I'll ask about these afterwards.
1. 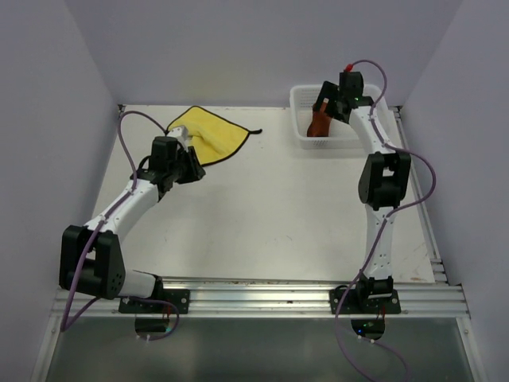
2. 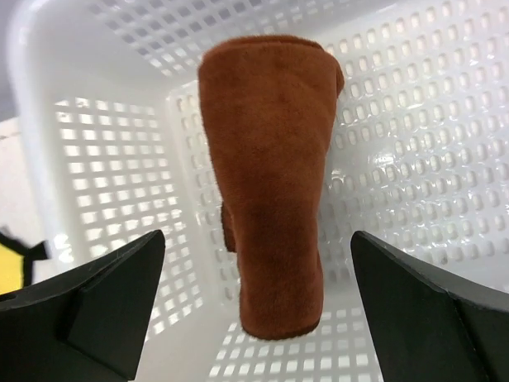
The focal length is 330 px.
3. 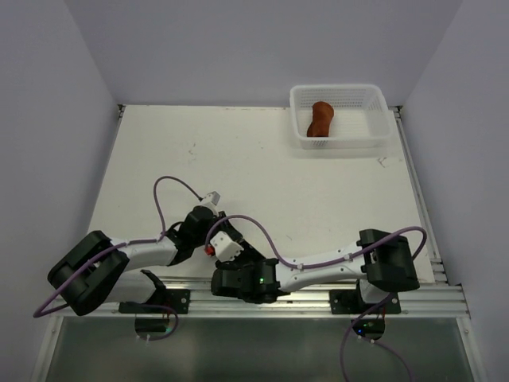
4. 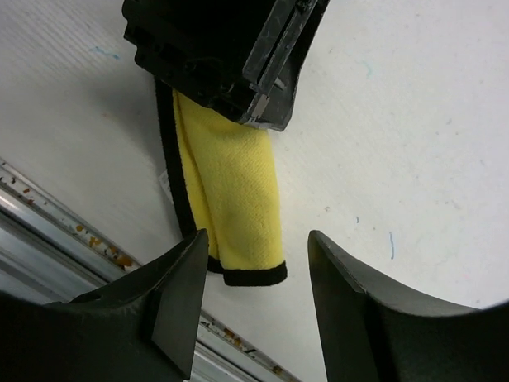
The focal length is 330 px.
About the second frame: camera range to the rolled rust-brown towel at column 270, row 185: 7.1 in.
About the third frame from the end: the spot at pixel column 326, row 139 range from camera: 7.5 in.
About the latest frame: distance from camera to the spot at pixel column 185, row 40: 5.0 in.
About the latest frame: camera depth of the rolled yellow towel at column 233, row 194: 7.5 in.
